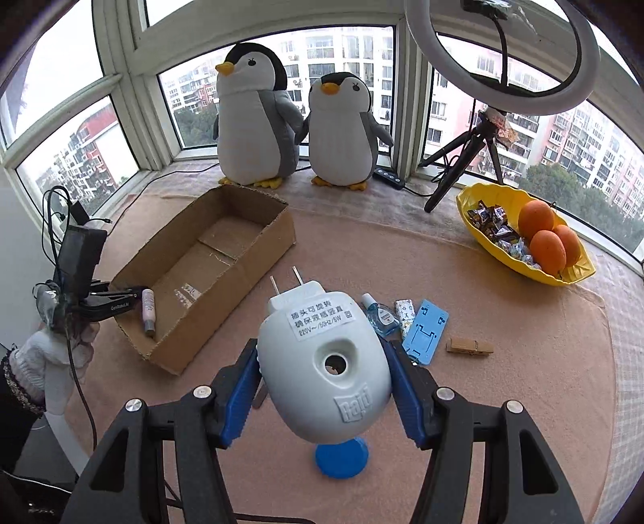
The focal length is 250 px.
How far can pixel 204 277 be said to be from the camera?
33.3 centimetres

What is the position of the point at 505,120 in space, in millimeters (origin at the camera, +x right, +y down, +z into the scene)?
(264, -231, 230)

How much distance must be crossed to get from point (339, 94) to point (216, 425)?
1.366 feet

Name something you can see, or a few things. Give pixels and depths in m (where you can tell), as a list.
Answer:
- blue cap [342, 458]: 0.185 m
- wooden clothespin [469, 346]: 0.240 m
- tube [148, 310]: 0.280 m
- yellow bowl [564, 278]
- ring-light tripod [459, 161]
- patterned packet [405, 317]: 0.271 m

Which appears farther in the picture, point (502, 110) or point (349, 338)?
point (502, 110)

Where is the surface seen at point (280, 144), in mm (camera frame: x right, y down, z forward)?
(-80, -253, 411)

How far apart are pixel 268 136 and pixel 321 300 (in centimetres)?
41.3

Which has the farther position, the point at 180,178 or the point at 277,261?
the point at 180,178

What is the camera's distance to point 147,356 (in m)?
0.197

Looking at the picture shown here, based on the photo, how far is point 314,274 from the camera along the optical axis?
0.329m

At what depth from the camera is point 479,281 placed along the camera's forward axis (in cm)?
30.2

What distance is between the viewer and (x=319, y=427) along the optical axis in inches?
3.10

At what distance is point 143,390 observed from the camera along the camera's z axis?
23.7cm

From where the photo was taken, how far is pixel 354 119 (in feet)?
1.104

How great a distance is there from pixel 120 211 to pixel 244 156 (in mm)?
423

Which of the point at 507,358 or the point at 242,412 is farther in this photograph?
the point at 507,358

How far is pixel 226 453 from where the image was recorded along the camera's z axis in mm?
199

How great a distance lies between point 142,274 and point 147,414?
13.32 inches
